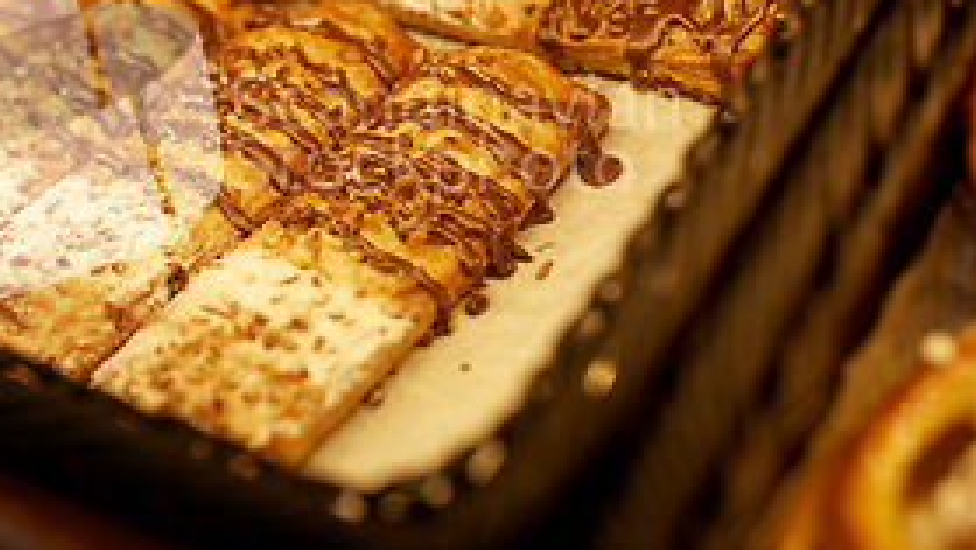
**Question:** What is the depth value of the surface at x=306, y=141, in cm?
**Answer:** About 51.8cm.

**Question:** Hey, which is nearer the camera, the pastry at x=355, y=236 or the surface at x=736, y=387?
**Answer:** The surface at x=736, y=387.

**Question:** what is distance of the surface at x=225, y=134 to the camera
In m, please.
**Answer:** About 0.519m.

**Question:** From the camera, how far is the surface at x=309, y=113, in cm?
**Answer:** About 52.4cm.

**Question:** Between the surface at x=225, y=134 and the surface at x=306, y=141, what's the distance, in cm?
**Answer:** About 2.2cm.

